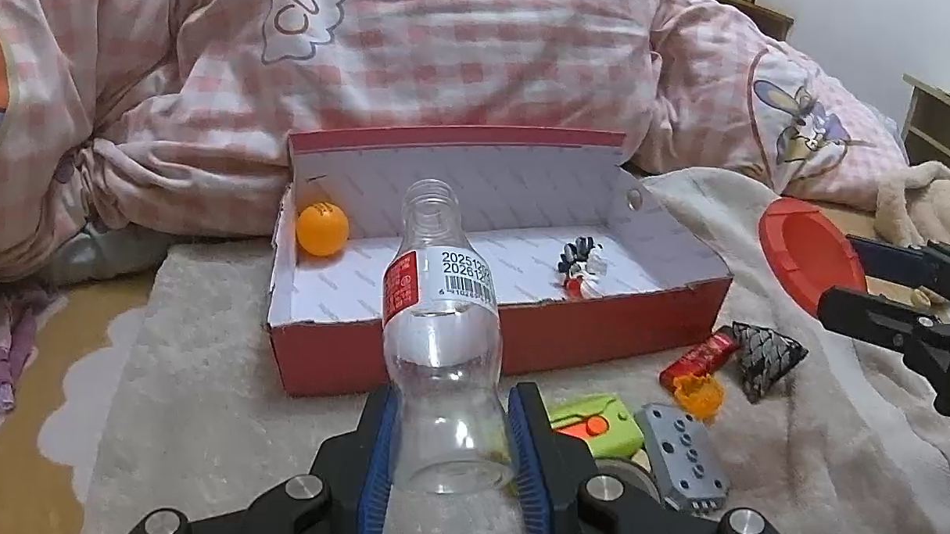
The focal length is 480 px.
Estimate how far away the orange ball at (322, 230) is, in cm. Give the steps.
Physical span ~ 4.0 cm
Edge pixels: (322, 202), (322, 256)
Apparent span = 256 - 202 = 54 px
Depth = focal length * physical span / apparent span = 480 * 4.0 / 54 = 35.6 cm
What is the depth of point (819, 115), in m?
0.587
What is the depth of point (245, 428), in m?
0.221
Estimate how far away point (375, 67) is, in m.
0.342
